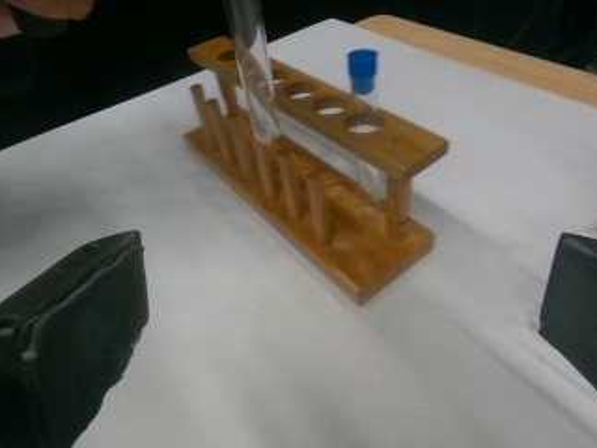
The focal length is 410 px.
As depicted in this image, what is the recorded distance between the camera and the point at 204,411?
0.213m

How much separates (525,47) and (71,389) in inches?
65.86

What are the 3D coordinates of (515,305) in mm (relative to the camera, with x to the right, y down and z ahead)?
(126, 47, 233)

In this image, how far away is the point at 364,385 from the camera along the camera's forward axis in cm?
21.2

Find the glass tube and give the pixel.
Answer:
(252, 64)

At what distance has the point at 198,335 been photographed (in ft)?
0.809

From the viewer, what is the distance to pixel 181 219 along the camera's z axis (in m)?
0.322

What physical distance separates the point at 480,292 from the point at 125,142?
0.357m

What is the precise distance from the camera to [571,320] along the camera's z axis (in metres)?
0.077

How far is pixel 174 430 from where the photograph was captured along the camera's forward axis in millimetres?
209

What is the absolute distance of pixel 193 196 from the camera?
340 millimetres

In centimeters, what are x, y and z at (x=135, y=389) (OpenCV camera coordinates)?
(-9.1, 9.3, 22.7)

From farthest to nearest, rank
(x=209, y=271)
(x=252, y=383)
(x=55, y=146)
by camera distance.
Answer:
1. (x=55, y=146)
2. (x=209, y=271)
3. (x=252, y=383)

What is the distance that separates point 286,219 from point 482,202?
0.469 feet

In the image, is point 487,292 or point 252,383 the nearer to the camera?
point 252,383

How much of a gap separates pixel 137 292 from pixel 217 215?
24.3 cm

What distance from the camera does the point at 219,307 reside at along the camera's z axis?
0.259 m
